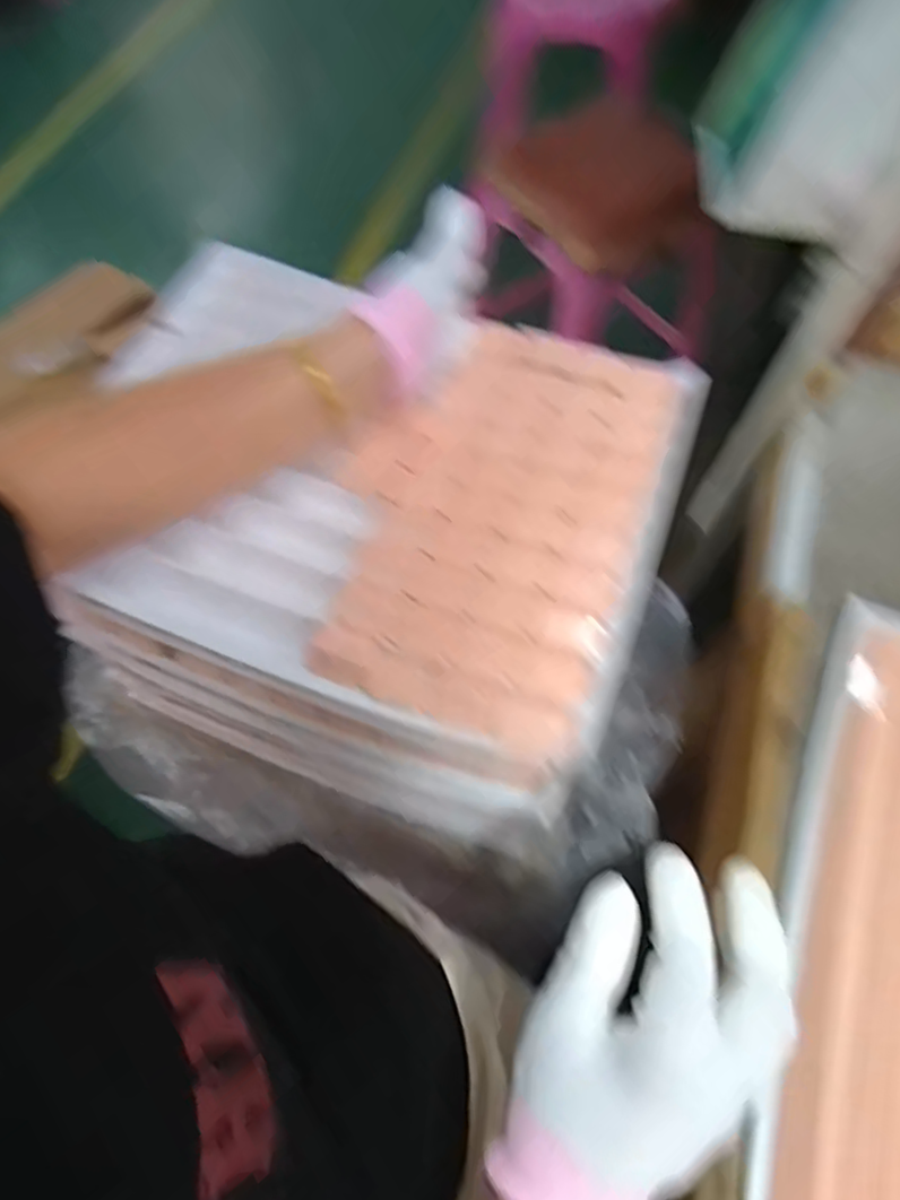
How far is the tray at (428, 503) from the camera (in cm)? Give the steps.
Edge pixels: (100, 378), (667, 527)
Real size ≈ 39.6 cm
Apparent size = √((667 - 100)² + (527 - 378)²) = 586 px
Focal length ≈ 710 px
Distance from the camera = focal length · real size / apparent size = 710 · 39.6 / 586 = 48.0 cm
